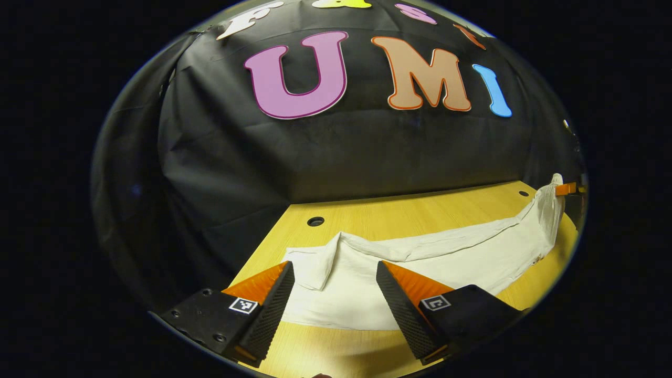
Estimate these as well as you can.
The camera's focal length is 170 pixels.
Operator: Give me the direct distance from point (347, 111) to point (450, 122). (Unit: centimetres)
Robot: 30.7
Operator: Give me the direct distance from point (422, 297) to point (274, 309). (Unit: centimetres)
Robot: 9.1
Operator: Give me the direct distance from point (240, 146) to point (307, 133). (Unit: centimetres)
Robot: 21.5
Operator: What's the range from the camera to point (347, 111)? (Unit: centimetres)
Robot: 37.7
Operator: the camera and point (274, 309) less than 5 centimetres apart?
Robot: no
